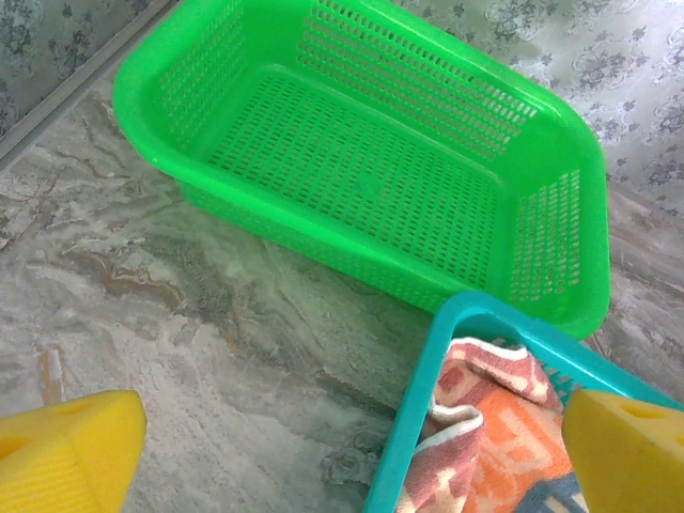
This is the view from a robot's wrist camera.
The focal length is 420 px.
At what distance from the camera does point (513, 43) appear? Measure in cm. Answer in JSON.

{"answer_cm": 47.2}

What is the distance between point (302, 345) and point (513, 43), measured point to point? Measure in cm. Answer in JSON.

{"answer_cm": 41.1}

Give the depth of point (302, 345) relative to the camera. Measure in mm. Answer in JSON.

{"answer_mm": 322}

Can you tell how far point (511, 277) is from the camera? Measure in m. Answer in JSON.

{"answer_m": 0.399}

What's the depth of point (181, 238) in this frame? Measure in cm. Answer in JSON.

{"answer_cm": 32.8}

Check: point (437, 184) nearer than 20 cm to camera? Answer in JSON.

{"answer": false}

